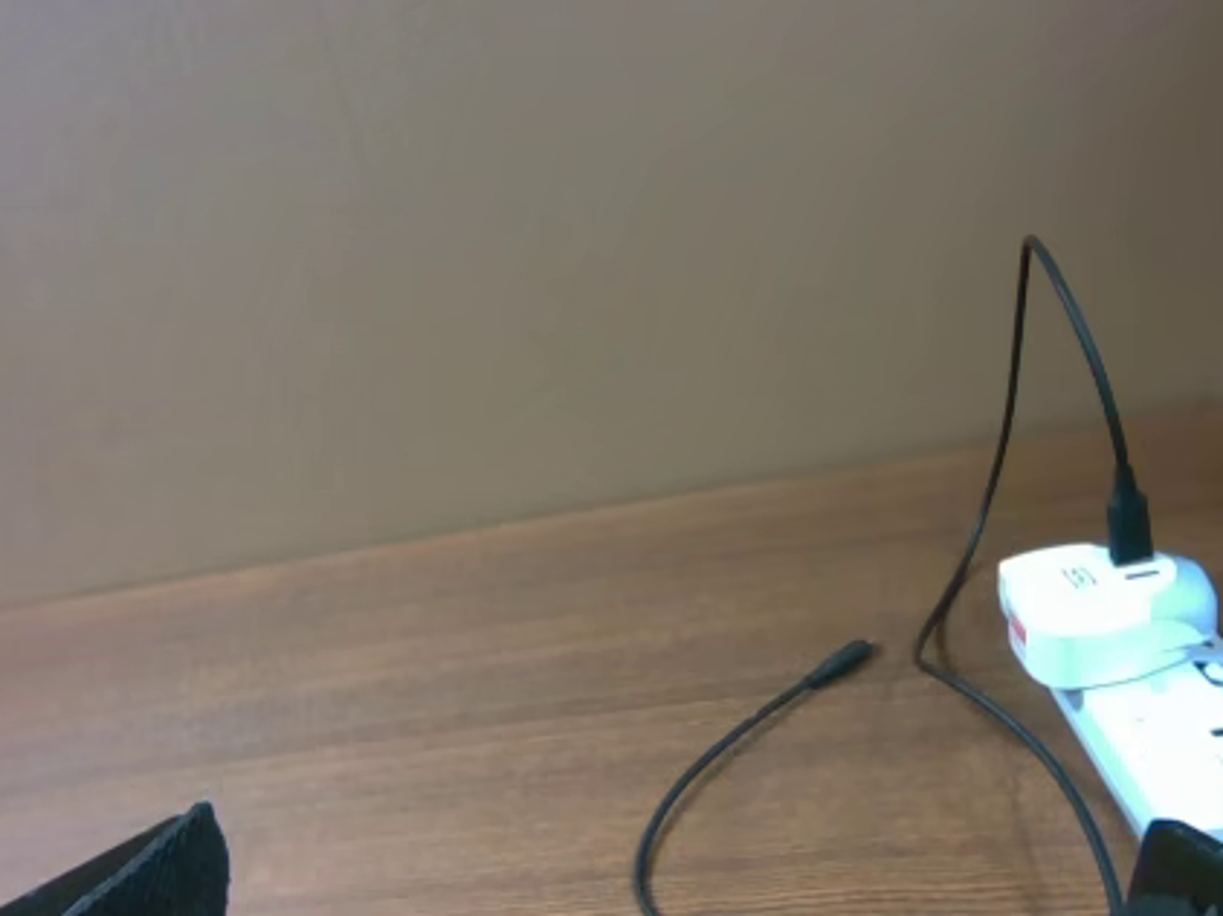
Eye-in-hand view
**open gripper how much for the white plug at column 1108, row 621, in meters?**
Around 0.048 m.

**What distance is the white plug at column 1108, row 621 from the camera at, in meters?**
Around 0.329 m.

